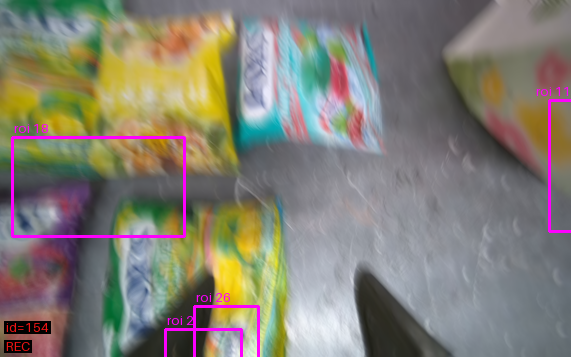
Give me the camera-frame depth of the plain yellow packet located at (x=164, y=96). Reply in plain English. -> Roughly 16.2 centimeters from the viewpoint.
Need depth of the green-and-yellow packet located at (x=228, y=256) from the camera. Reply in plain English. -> Estimated at 16.0 centimeters.
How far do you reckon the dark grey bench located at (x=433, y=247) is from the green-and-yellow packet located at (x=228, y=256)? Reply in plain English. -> It comes to 20.5 centimeters.
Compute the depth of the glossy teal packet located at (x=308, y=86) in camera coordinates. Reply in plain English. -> Estimated at 18.8 centimeters.
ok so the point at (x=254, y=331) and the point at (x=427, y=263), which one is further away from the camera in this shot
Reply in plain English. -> I think the point at (x=427, y=263).
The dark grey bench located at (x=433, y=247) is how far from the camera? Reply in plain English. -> 20.8 centimeters from the camera.
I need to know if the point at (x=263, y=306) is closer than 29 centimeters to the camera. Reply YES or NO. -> YES
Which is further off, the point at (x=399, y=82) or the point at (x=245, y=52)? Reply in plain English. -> The point at (x=399, y=82) sits farther back.
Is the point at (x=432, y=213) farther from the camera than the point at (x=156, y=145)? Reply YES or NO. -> YES
